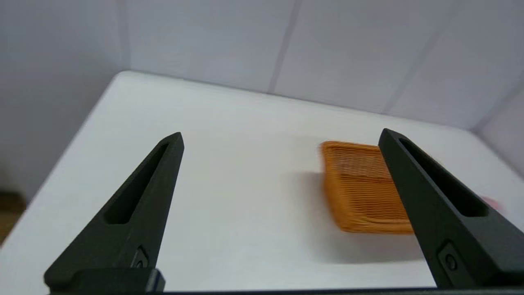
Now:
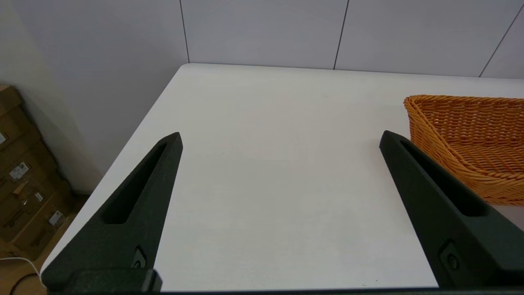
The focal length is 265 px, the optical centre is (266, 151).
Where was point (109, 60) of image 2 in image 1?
[28, 53]
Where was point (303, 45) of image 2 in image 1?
[244, 70]
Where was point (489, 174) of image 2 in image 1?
[367, 220]
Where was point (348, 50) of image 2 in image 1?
[283, 80]
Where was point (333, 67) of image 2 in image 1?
[268, 91]
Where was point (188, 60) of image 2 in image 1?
[126, 67]
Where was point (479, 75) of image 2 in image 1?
[385, 114]
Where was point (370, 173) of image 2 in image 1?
[287, 205]
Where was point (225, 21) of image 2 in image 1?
[169, 37]
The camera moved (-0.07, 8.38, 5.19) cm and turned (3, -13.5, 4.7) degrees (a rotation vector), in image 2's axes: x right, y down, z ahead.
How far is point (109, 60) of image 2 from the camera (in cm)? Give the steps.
Same point in image 1: (28, 53)
Lens distortion: small
Without the rotation = (28, 53) rotated by (-3, 13.5, -4.7) degrees = (120, 96)
Parallax in y = 96 - 60 = 36 px
Pixels from centre = 96 - 151 = -55 px
Depth = (focal length × move down - pixels from centre × move ahead) / parallax = (265 × 8.38 - (-55) × 5.19) / 36 = (2220.7 - (-285.45)) / 36 = 2506.15 / 36 = 69.6 cm
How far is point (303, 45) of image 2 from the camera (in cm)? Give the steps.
Same point in image 1: (244, 70)
Lens distortion: small
Without the rotation = (244, 70) rotated by (-3, 13.5, -4.7) degrees = (301, 84)
Parallax in y = 84 - 45 = 39 px
Pixels from centre = 84 - 151 = -67 px
Depth = (focal length × move down - pixels from centre × move ahead) / parallax = (265 × 8.38 - (-67) × 5.19) / 39 = (2220.7 - (-347.73)) / 39 = 2568.43 / 39 = 65.9 cm
